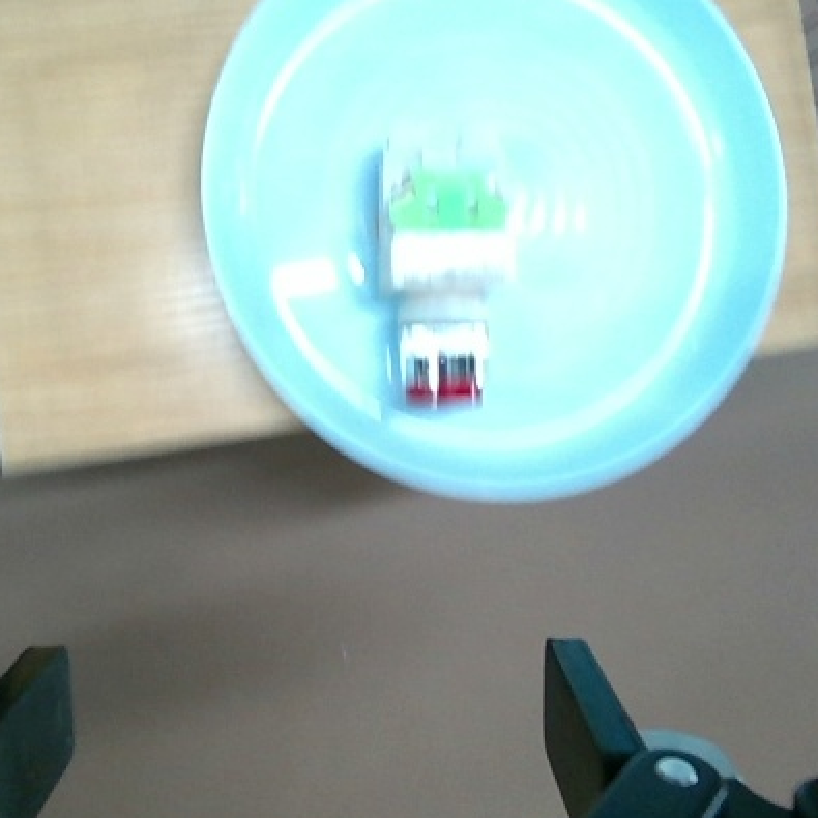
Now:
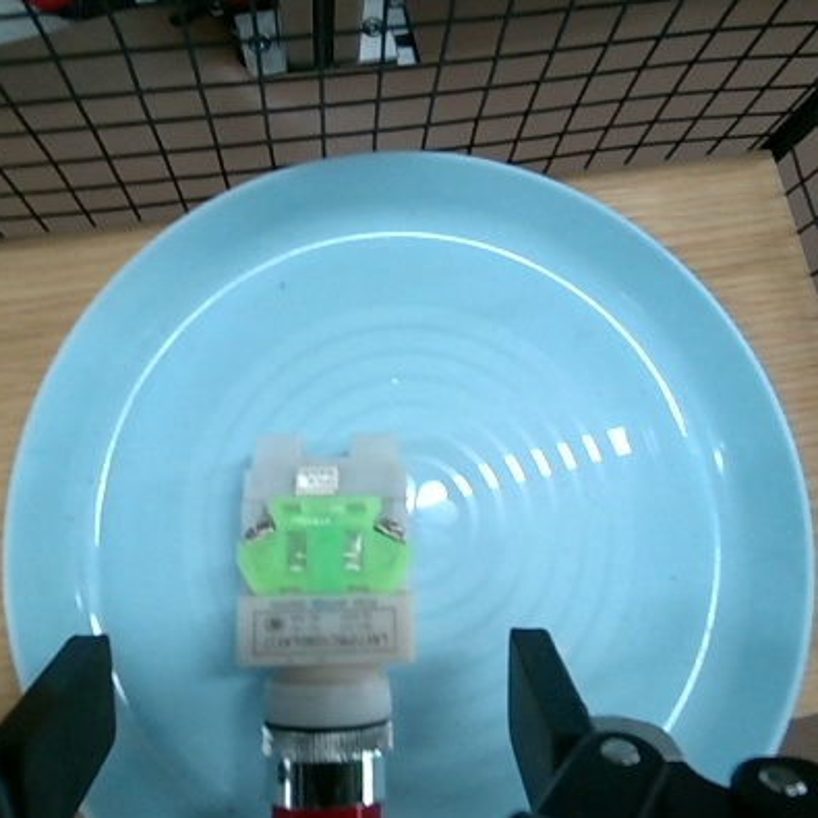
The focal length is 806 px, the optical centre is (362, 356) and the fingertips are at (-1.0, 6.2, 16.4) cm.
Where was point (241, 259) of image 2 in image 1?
out of view
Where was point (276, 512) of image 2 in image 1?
[414, 173]
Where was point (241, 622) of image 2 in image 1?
[392, 252]
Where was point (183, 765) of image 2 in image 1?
[339, 370]
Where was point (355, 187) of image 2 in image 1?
out of view
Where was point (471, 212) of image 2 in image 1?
out of view
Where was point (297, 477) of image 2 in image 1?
[423, 154]
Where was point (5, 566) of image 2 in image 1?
[208, 217]
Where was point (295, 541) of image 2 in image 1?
[428, 193]
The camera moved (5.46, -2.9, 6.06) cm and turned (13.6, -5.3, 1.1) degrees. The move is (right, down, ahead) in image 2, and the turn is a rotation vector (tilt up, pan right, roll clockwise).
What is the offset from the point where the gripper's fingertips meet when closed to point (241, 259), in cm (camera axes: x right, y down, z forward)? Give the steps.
Same point in image 1: out of view, so can't triangulate
Depth ≈ 20.6 cm
Right of the camera = (x - centre x) × depth / focal length = (241 - 362) × 20.6 / 806 = -3.1 cm
Down from the camera = (y - centre y) × depth / focal length = (259 - 356) × 20.6 / 806 = -2.5 cm
From the fingertips = (right, down, depth) - fingertips = (-3.1, -2.5, 20.6) - (-1.0, 6.2, 16.4) = (-2.1, -8.7, 4.2) cm
Is that point where the fingertips would close? no
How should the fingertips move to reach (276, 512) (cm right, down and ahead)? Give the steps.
Same point in image 1: (414, 173)
Lens distortion: small
With the camera's turn undone = (414, 173) rotated by (-13.6, 5.3, -1.1) degrees = (486, 365)
Disparity in x = 486 - 276 = 210 px
Pixels from centre = 486 - 362 = 124 px
Depth = (focal length × move right - pixels from centre × move ahead) / disparity = (806 × 5.46 - 124 × 6.06) / 210 = (4400.76 - 751.44) / 210 = 3649.32 / 210 = 17.4 cm
Right of the camera = (x - centre x) × depth / focal length = (276 - 362) × 17.4 / 806 = -1.9 cm
Down from the camera = (y - centre y) × depth / focal length = (512 - 356) × 17.4 / 806 = 3.4 cm
From the fingertips = (right, down, depth) - fingertips = (-1.9, 3.4, 17.4) - (-1.0, 6.2, 16.4) = (-0.9, -2.8, 1.0) cm
Is that point where the fingertips would close? no
